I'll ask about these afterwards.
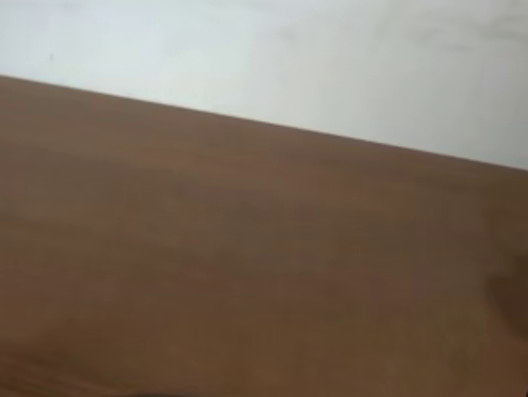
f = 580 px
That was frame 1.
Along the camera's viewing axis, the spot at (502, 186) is 0.570 m out.
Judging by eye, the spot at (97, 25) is 0.616 m from the camera.
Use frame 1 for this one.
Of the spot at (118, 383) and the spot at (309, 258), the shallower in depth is the spot at (118, 383).
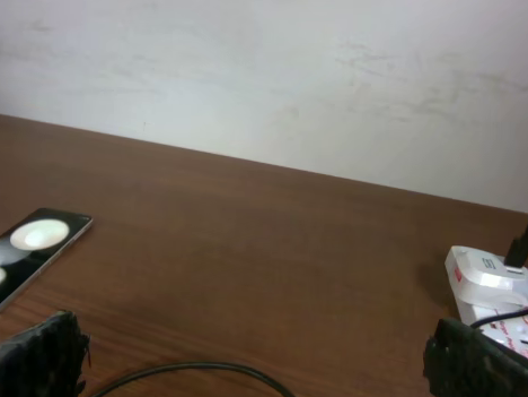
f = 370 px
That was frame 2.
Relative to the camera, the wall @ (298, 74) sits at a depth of 0.569 m.
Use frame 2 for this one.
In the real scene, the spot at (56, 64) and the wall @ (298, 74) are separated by 0.435 m, point to point.
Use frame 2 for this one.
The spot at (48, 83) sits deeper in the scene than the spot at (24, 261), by 0.313 m.
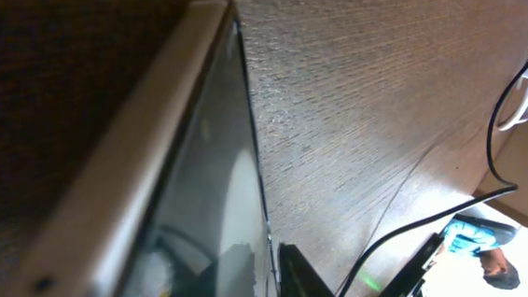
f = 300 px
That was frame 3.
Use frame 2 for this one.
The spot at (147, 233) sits 0.425 m from the camera.
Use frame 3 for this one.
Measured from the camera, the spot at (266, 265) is 0.126 m away.
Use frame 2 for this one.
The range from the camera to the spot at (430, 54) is 0.520 m.
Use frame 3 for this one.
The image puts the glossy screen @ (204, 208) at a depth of 0.080 m.
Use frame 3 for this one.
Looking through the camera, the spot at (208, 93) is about 0.067 m away.
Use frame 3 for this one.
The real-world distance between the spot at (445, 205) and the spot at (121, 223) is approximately 0.548 m.
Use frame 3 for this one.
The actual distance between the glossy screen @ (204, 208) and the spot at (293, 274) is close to 0.028 m.
